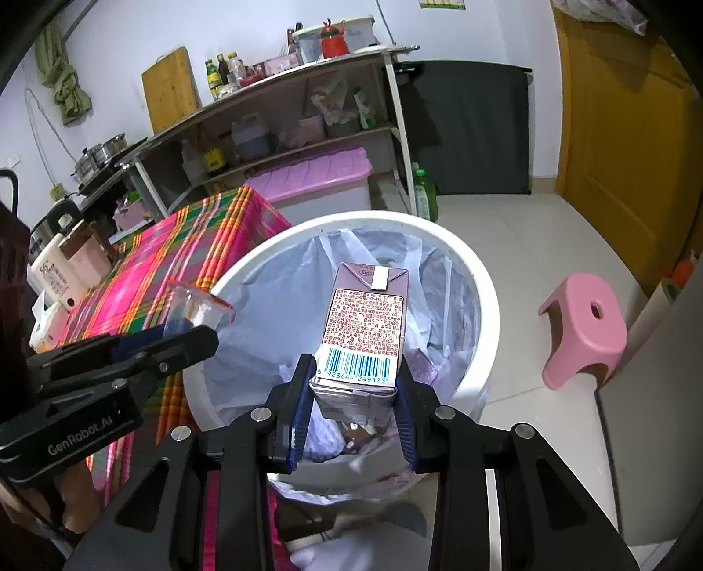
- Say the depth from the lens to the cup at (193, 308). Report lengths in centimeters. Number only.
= 13
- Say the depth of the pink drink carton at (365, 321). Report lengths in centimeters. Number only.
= 12
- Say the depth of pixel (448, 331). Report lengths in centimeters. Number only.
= 25
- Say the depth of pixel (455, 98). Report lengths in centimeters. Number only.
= 86
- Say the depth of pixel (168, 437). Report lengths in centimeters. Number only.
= 6
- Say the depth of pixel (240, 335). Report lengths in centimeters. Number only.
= 25
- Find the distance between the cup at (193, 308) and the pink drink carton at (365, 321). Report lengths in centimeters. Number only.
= 9
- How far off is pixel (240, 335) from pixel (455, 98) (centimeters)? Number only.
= 120
